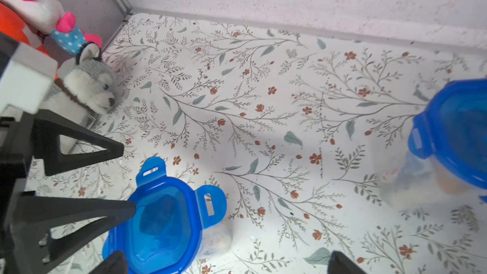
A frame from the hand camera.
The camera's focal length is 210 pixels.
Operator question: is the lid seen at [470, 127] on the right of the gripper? yes
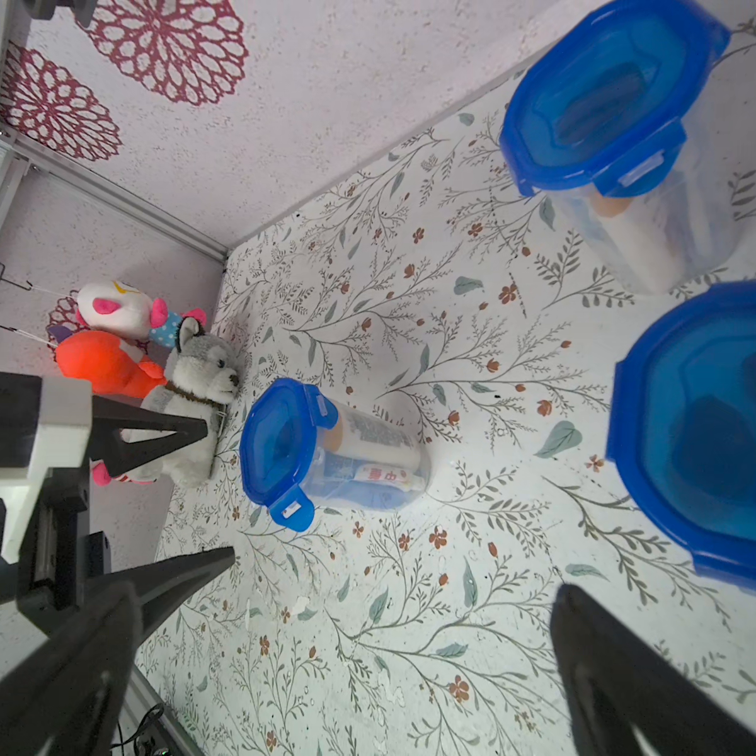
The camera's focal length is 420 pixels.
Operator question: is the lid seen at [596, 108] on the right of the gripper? yes
